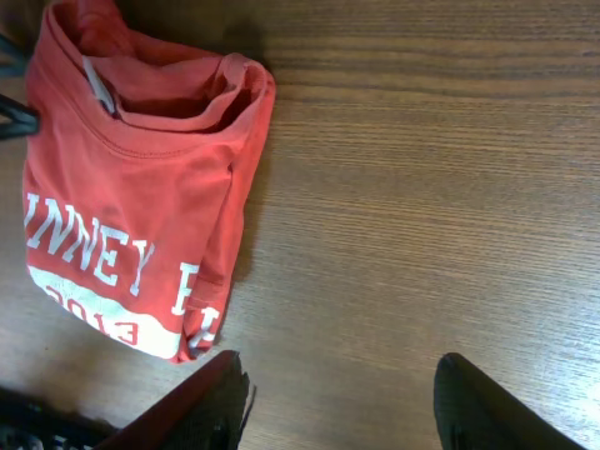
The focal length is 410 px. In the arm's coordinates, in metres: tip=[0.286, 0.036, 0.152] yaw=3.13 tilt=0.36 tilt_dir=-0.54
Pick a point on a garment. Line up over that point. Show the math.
Garment: pixel (138, 174)
Spot straight below the gripper: (425, 219)
Offset right in the image ~ -0.170 m
Offset up in the image ~ 0.024 m
Image right, in the arm's axes = (cos(yaw), sin(yaw)) = (cos(3.13), sin(3.13)) = (-1.000, 0.012)
Image up, in the arm's axes = (-sin(yaw), cos(yaw)) = (-0.012, -1.000)
Move = offset right * image right + offset up * image up = -0.170 * (-1.000, 0.012) + 0.024 * (-0.012, -1.000) = (0.170, -0.026) m
New position = tip + move = (0.286, 0.036) + (0.170, -0.026) = (0.456, 0.010) m
Length of the move = sqrt(0.170**2 + (-0.026)**2) = 0.172 m
Already lined up (within 0.02 m)? 0.172 >= 0.02, so no
